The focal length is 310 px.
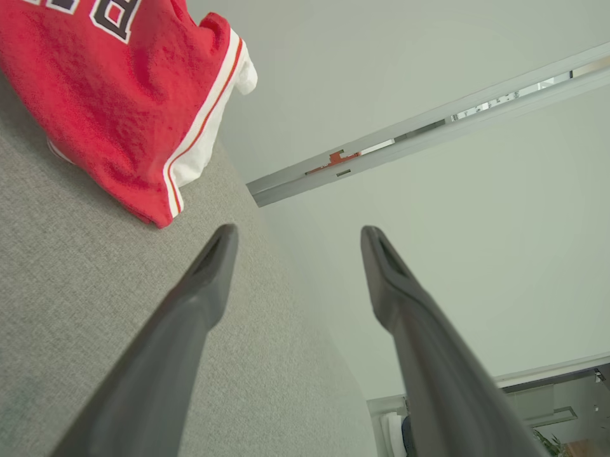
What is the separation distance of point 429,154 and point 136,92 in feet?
2.231

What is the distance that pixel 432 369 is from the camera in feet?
0.209

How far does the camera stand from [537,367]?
3.648ft

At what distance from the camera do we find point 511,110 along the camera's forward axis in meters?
0.669

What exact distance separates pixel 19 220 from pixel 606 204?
1.094 meters

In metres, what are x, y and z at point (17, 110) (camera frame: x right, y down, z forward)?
(-0.163, -0.067, 0.159)

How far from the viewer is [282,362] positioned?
0.365m

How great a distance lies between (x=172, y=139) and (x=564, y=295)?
3.787 ft

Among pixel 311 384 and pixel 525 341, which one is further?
pixel 525 341

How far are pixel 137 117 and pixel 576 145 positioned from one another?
2.929ft

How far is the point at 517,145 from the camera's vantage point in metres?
0.706

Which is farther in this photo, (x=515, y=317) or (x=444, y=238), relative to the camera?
(x=515, y=317)

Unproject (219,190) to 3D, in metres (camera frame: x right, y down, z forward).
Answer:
(-0.099, -0.045, 0.355)

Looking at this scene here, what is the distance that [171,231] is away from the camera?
0.250 meters

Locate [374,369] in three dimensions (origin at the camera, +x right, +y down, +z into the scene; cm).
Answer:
(25.0, 51.0, 114.5)

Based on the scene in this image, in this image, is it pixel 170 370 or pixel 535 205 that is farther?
pixel 535 205

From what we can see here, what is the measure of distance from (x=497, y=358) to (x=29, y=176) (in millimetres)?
1323

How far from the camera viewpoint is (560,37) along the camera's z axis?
1.930 feet

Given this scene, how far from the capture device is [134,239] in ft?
0.697

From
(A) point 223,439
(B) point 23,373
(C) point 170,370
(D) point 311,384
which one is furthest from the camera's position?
(D) point 311,384

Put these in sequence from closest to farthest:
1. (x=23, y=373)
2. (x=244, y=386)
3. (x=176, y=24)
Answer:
(x=23, y=373) → (x=176, y=24) → (x=244, y=386)

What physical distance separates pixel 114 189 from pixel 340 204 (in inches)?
25.49

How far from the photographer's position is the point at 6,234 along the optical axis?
141 millimetres
